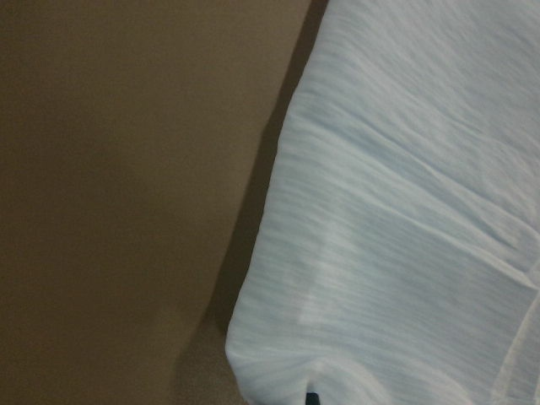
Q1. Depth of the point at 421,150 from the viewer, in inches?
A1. 7.3 inches, roughly.

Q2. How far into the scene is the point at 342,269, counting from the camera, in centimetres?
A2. 17.6 centimetres from the camera.

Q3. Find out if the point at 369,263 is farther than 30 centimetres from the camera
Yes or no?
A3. no

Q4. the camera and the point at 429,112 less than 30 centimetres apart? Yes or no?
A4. yes

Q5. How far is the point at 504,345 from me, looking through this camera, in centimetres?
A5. It's 20.6 centimetres away.

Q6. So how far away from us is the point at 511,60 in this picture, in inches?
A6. 7.9 inches from the camera.

